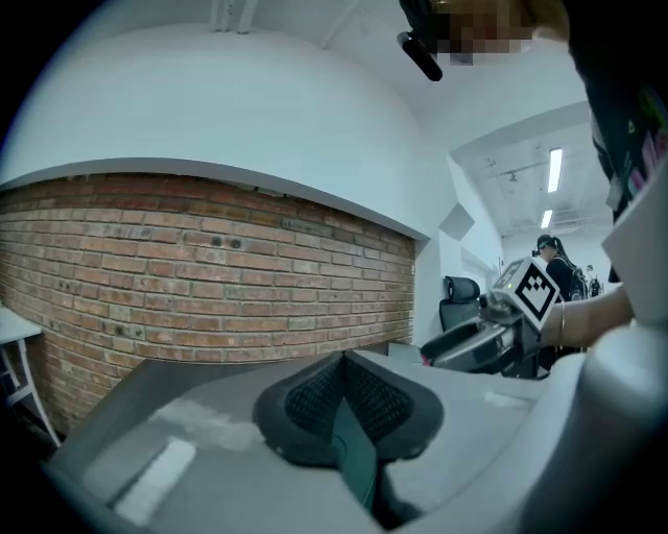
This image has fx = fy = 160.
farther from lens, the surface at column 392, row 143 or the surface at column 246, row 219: The surface at column 392, row 143
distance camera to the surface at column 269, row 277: 56.0 centimeters
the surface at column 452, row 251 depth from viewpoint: 97.7 centimeters
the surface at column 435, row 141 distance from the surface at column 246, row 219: 142.9 centimeters
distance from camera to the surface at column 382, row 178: 72.9 centimeters
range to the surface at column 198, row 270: 43.4 centimeters
